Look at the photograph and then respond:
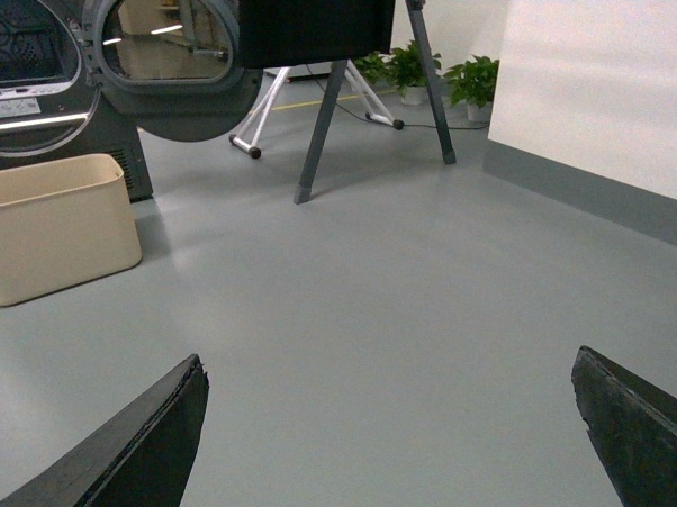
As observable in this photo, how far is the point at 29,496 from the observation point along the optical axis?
0.063m

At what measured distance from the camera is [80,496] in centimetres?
6.2

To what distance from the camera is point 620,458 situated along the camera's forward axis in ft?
0.274

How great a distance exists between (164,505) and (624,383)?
0.089 meters

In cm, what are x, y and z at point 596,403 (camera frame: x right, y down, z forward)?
(5.3, 3.1, 9.0)

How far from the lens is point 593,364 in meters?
0.092

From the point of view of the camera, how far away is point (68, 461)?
0.218 ft

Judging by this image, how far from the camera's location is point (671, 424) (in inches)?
2.85

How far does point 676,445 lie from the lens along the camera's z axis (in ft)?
0.233

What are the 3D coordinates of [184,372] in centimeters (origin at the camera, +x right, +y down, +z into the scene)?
(-3.1, 2.4, 9.1)

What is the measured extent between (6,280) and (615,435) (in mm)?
1184

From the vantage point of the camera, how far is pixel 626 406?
0.081 m

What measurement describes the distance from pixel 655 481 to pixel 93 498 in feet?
0.297

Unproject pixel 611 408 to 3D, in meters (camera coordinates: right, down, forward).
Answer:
(0.053, 0.030, 0.085)

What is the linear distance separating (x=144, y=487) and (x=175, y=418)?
13 millimetres

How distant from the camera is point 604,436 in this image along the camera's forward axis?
88mm
